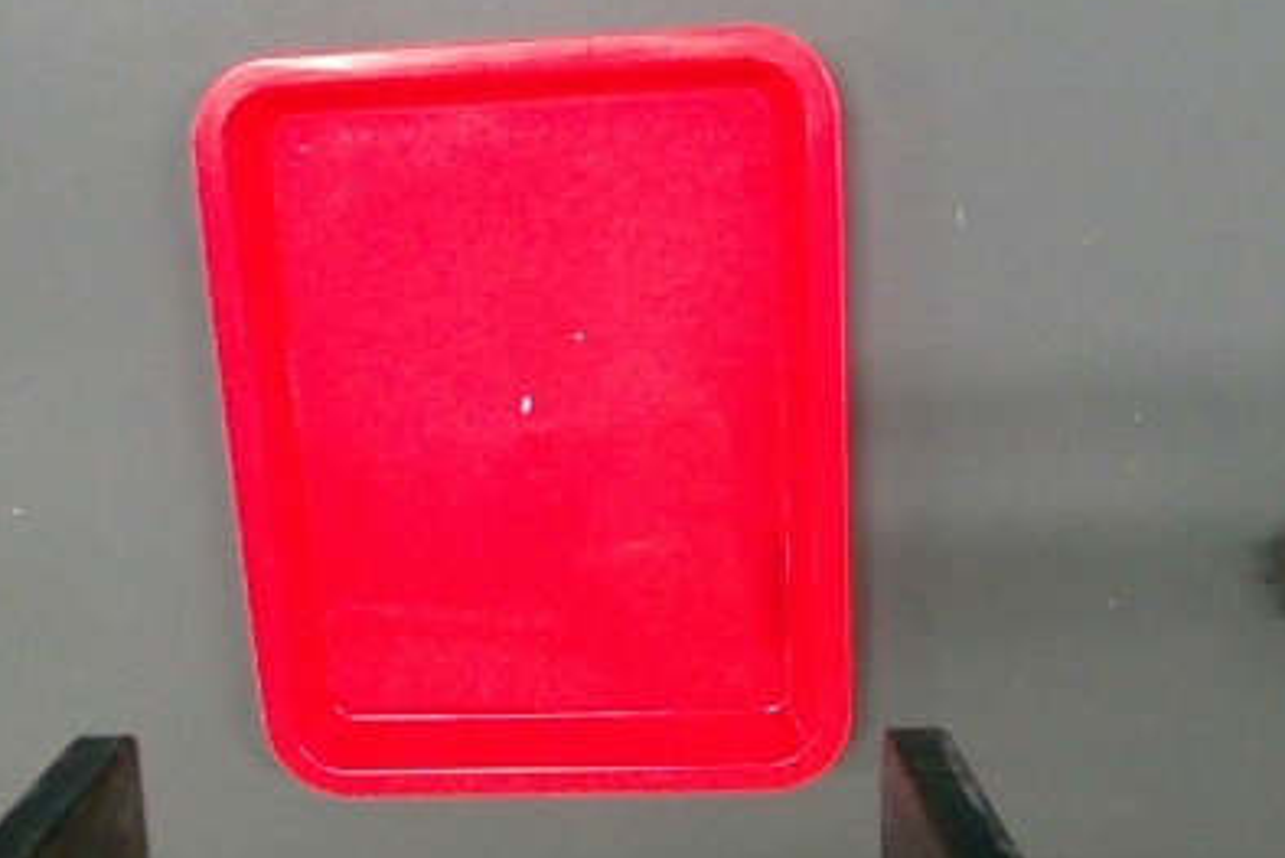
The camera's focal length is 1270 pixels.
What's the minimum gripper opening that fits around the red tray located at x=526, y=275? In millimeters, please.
Somewhere near 266 millimeters.
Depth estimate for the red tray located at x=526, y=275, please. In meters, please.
Depth: 0.550 meters.
